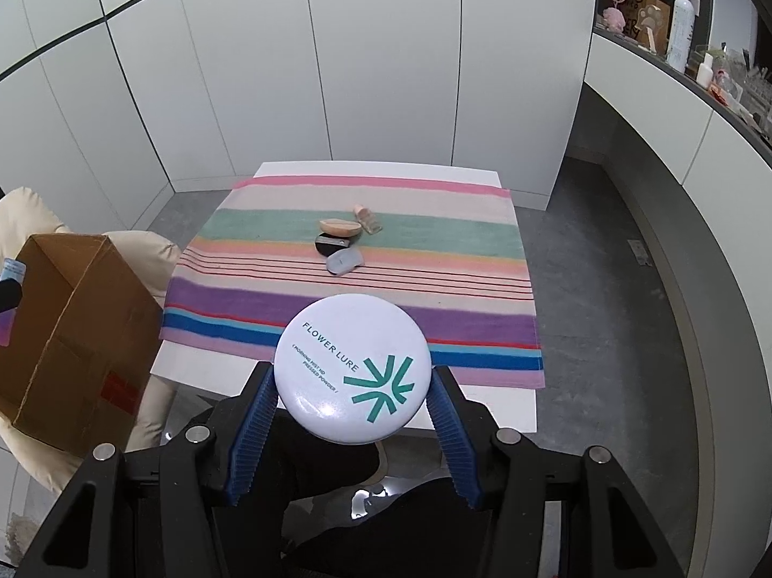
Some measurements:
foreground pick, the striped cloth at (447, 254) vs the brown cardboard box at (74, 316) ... the brown cardboard box
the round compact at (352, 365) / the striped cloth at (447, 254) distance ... 17.4 inches
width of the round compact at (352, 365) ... 2.2 inches
